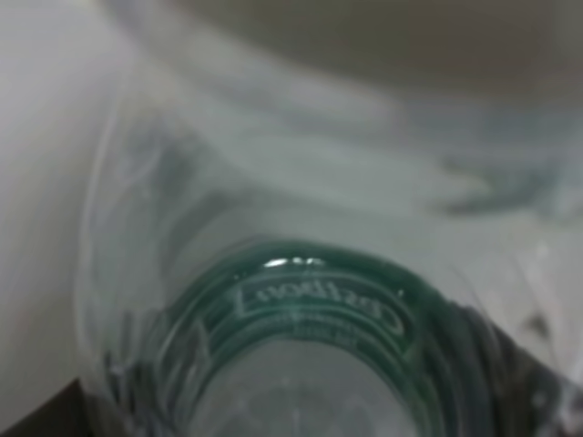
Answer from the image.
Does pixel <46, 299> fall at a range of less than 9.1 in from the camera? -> yes
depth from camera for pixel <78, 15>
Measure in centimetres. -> I'd say 24.1 cm.
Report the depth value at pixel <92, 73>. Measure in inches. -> Around 9.0 in.
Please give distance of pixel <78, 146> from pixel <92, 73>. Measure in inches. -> Around 1.4 in, point to point.
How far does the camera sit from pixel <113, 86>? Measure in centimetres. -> It's 22.8 cm away.
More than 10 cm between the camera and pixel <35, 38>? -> yes
